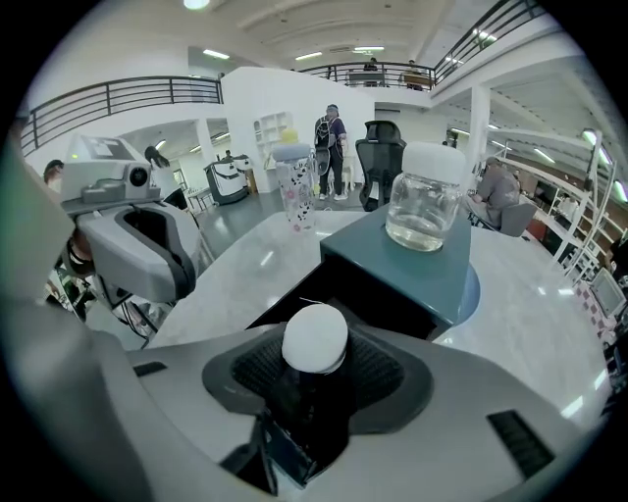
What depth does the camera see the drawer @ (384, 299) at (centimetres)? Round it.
Roughly 13cm.
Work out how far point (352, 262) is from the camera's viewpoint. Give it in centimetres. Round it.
Roughly 14cm.
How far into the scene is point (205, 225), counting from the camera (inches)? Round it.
Roughly 103in.
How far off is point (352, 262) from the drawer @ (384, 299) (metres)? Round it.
Roughly 0.05m.
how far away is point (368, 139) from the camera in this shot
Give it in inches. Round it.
Roughly 41in.
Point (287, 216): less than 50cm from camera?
Yes.
